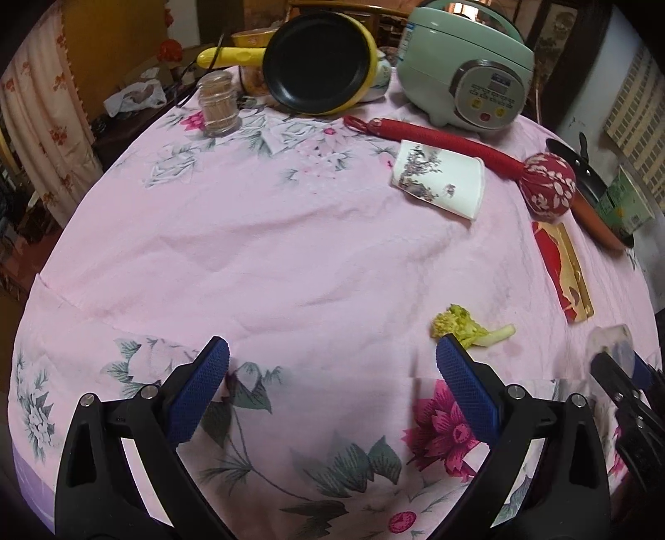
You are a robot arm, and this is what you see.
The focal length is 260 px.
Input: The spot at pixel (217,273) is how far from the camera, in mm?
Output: 160
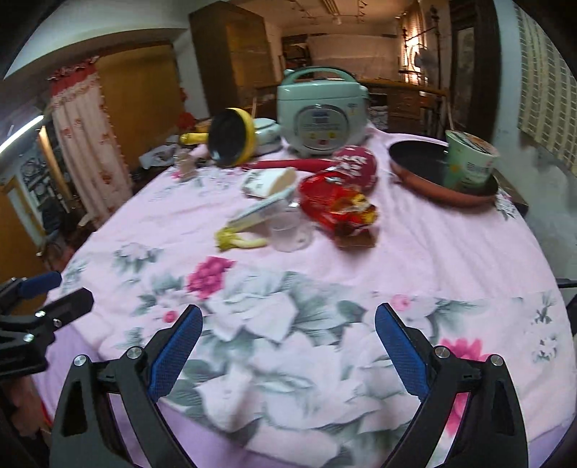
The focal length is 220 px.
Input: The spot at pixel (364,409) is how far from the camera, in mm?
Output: 131
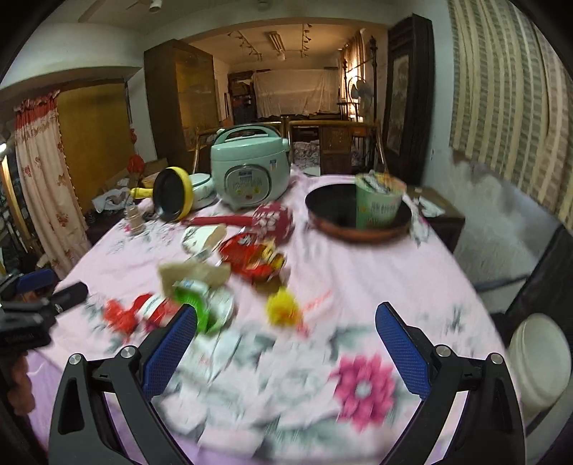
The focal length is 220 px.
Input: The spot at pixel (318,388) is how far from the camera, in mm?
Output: 207
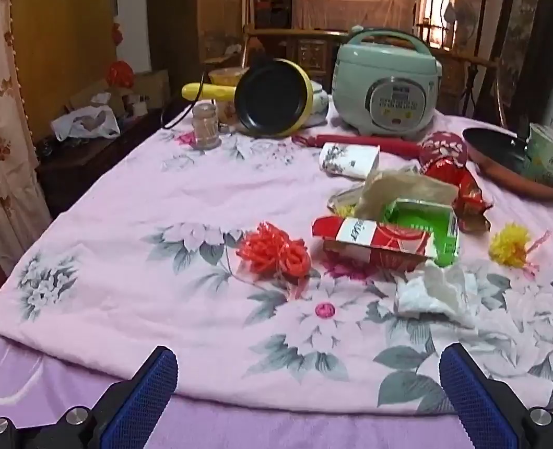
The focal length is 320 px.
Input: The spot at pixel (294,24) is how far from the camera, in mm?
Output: 4336
